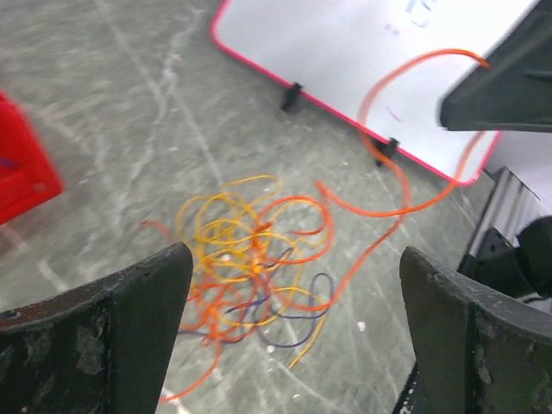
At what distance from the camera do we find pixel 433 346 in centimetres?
10.5

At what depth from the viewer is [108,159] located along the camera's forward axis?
370mm

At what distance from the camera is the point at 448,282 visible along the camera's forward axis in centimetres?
9.9

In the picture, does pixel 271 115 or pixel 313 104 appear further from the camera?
pixel 313 104

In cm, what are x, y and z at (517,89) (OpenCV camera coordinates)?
(10.0, -4.9, 14.5)

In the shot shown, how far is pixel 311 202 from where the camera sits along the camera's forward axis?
1.458ft

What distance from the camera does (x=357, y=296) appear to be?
1.330 feet

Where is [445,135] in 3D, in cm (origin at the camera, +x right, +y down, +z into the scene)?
(23.9, -10.0, 50.5)

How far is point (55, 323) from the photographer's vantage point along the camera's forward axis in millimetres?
77

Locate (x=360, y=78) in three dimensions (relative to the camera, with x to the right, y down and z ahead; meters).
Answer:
(0.115, -0.173, 0.495)

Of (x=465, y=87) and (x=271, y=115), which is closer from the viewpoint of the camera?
(x=465, y=87)

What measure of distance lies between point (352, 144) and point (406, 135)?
0.076m

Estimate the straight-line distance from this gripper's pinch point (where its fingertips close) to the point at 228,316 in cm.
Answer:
21.3

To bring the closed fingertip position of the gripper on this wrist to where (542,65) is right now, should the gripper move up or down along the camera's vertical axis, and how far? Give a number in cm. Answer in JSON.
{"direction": "up", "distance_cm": 7.5}

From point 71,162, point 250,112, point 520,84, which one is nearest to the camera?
point 520,84

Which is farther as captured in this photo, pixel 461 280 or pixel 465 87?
pixel 465 87

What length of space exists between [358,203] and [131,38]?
0.340m

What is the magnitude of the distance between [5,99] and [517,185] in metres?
0.757

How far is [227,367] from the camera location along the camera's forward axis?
31.8cm

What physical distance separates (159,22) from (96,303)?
0.488 m

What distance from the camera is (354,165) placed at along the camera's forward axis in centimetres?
50.8

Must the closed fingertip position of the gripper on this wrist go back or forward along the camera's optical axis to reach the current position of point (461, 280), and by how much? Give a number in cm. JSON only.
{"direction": "back", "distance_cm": 4.9}

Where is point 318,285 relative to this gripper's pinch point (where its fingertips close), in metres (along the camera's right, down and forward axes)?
(0.038, 0.065, 0.243)

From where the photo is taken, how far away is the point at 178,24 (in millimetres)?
502

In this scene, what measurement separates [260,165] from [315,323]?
7.45 inches

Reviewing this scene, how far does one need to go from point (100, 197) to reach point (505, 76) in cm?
32.7

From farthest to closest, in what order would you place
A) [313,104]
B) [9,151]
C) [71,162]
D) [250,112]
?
[313,104]
[250,112]
[71,162]
[9,151]
